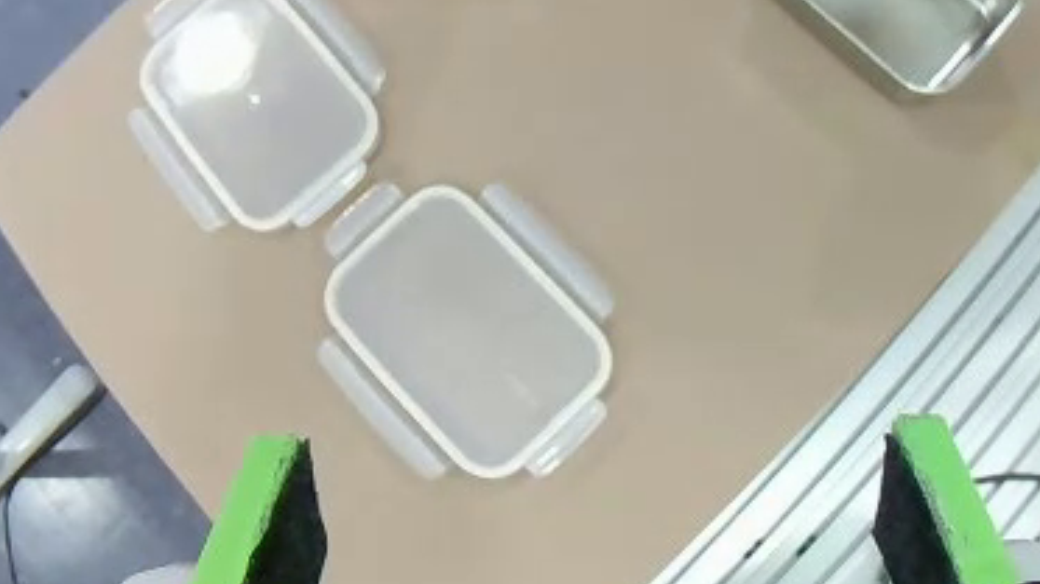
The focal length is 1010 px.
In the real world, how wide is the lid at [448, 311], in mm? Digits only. 133
